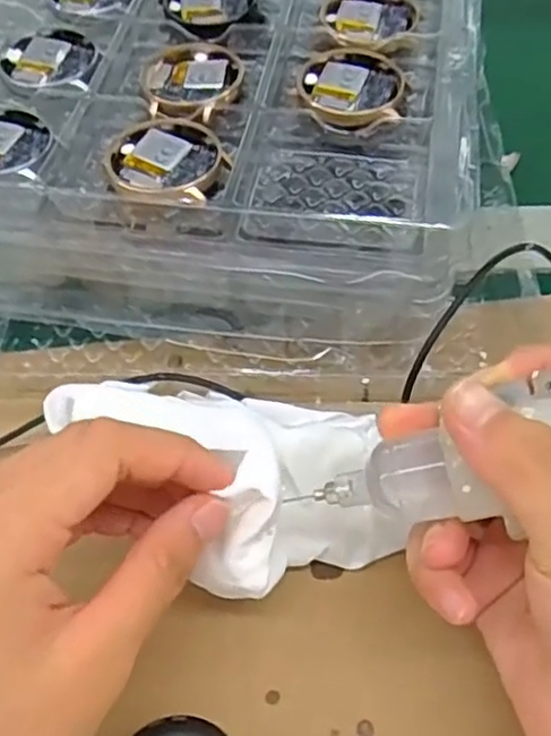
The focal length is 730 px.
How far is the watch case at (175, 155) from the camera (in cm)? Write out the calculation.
Edges: (102, 162), (231, 162)
True span ~ 5.0 cm
Apparent span = 231 - 102 = 129 px
Depth = focal length * true span / apparent span = 730 * 5.0 / 129 = 28.3 cm
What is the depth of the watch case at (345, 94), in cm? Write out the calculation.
Edges: (296, 88), (407, 88)
True span ~ 4.7 cm
Apparent span = 407 - 296 = 111 px
Depth = focal length * true span / apparent span = 730 * 4.7 / 111 = 30.9 cm
